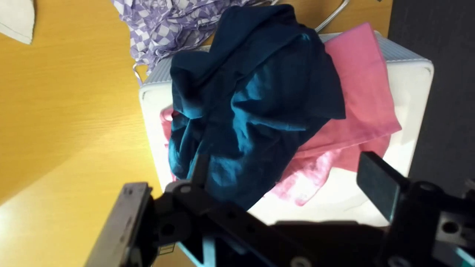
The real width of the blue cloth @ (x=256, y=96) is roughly 159 millimeters.
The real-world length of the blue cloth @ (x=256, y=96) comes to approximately 223 millimeters.
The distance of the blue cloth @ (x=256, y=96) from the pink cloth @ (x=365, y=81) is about 124 millimeters.
